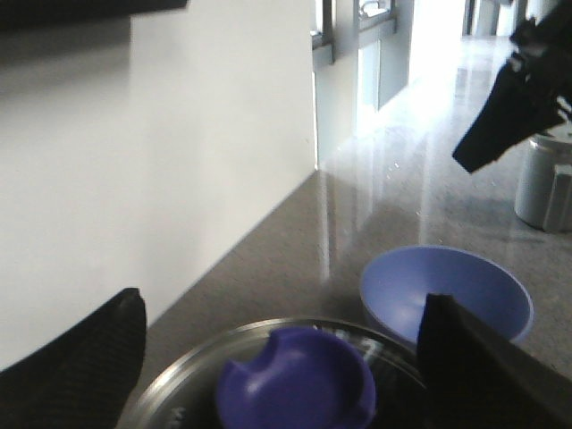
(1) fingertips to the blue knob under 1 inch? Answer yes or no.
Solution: No
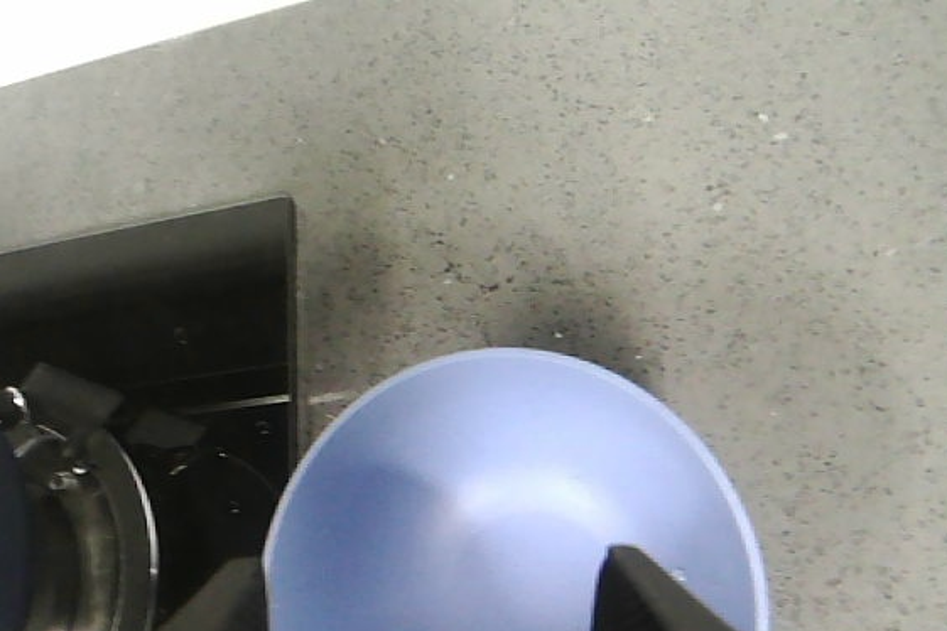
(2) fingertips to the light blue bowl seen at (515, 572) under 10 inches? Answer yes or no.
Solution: Yes
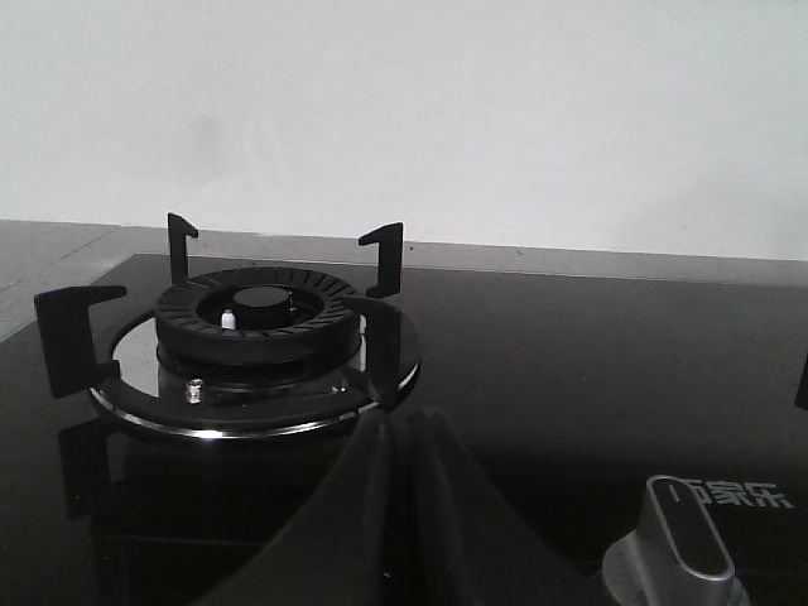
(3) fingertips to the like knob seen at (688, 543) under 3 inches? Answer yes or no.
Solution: No
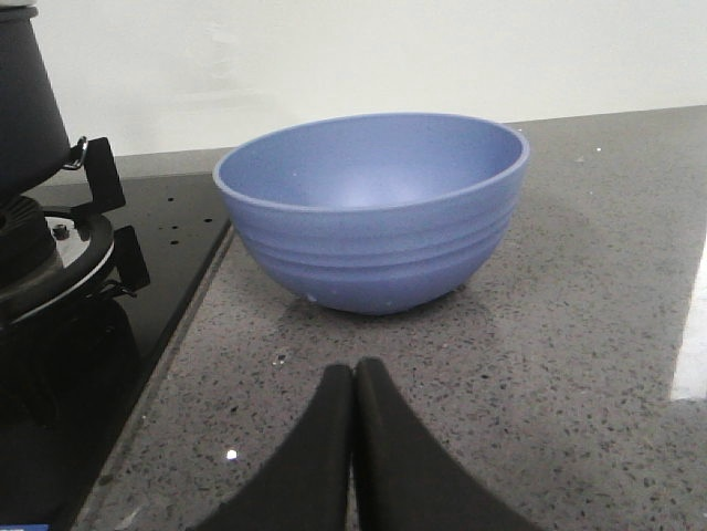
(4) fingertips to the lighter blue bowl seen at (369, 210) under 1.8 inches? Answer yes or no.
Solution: No
